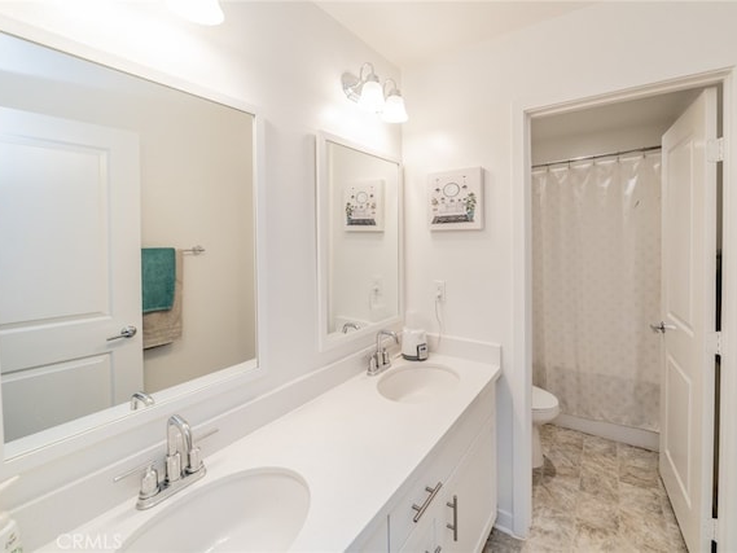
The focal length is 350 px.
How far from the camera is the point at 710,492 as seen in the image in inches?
56.7

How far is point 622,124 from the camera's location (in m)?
2.57

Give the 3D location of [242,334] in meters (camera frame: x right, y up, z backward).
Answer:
(-0.42, -0.20, -1.14)

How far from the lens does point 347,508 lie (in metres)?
0.78

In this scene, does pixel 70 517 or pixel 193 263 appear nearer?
pixel 70 517

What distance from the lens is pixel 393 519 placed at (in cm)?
86

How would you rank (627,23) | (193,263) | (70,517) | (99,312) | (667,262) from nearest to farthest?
(70,517) < (99,312) < (193,263) < (627,23) < (667,262)

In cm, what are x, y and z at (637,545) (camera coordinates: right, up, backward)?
(126, -126, -168)

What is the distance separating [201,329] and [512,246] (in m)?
1.40

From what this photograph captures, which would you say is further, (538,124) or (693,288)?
(538,124)

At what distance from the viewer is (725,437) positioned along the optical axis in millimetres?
1359

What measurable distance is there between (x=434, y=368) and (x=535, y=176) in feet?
6.42

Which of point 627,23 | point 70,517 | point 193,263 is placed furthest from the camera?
point 627,23

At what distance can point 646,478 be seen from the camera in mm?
2169

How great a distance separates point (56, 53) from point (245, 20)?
1.91 feet

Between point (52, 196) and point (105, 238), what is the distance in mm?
136

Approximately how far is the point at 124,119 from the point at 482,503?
1.90m

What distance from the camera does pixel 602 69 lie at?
1.49 meters

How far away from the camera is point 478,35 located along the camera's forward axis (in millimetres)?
1684

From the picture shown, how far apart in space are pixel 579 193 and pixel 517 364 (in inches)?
66.9

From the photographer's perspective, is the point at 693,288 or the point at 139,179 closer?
the point at 139,179

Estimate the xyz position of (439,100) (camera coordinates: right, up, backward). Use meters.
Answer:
(0.37, 0.93, -1.86)

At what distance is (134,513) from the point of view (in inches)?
30.0
